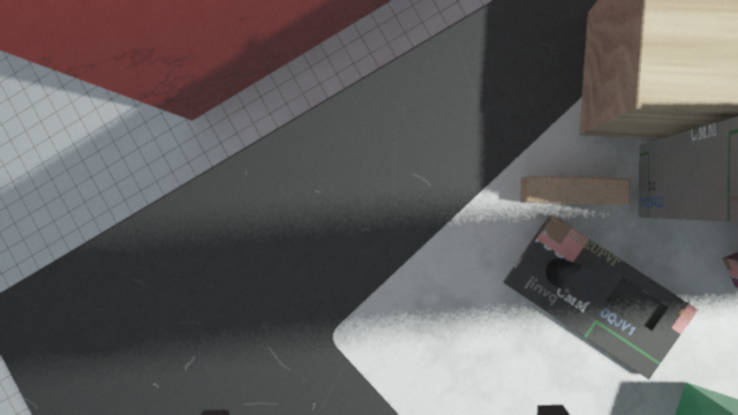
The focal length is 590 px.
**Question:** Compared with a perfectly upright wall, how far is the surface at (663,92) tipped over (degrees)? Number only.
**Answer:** 90

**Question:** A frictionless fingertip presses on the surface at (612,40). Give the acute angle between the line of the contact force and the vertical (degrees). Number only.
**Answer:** 90

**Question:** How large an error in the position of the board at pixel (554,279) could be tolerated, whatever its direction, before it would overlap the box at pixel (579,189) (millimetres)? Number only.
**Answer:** 8

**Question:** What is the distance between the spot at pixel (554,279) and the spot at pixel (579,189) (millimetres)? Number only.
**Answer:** 60

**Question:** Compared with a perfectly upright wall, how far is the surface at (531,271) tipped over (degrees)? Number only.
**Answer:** 90

